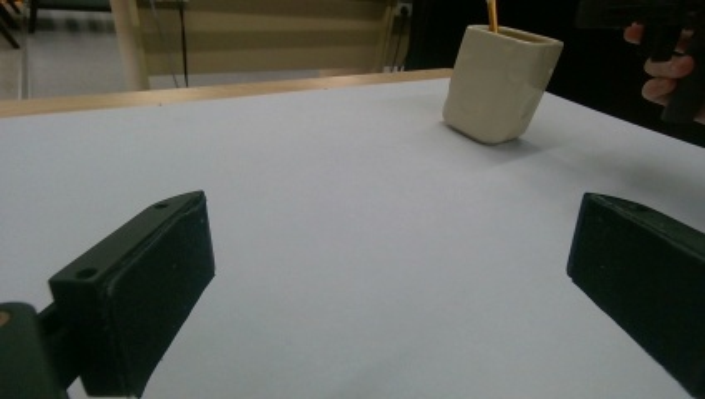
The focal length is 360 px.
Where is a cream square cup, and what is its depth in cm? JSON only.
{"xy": [506, 62], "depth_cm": 34.5}
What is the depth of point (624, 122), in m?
0.537
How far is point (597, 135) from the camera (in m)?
0.478
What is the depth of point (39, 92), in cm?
185.6
